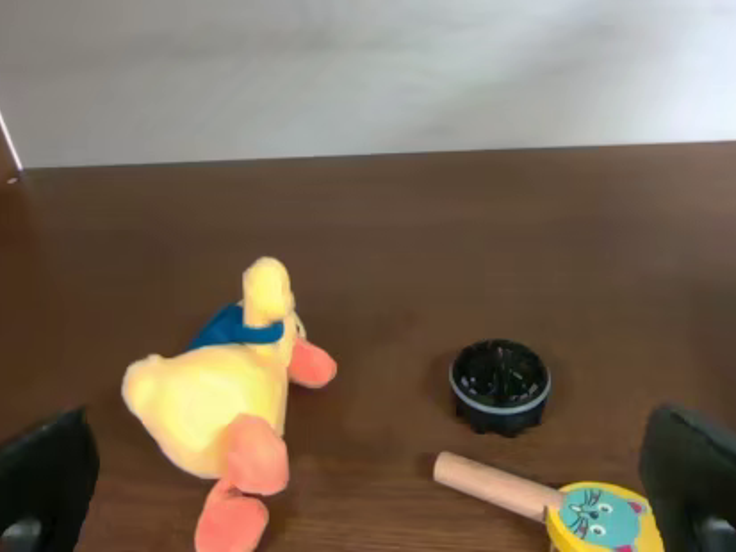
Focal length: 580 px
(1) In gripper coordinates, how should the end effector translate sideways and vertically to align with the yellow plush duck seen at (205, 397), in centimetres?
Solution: You'd move 7.7 centimetres to the left and 11.4 centimetres down.
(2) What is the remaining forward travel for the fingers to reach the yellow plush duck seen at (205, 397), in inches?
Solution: Approx. 5.3 inches.
